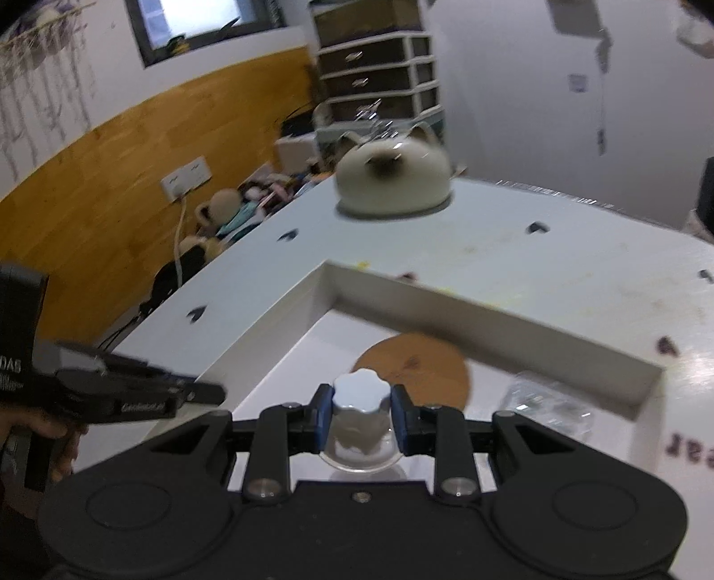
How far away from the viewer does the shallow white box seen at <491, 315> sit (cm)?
I'd estimate 23.6 centimeters.

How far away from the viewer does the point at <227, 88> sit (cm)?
I'd estimate 94.5 centimeters.

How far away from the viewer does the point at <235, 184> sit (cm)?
I'd estimate 109.7 centimeters.

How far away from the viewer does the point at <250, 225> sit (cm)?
I'd estimate 96.0 centimeters.

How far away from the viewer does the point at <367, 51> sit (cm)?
I'd estimate 81.0 centimeters.

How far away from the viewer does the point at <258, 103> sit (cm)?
I'd estimate 105.9 centimeters.

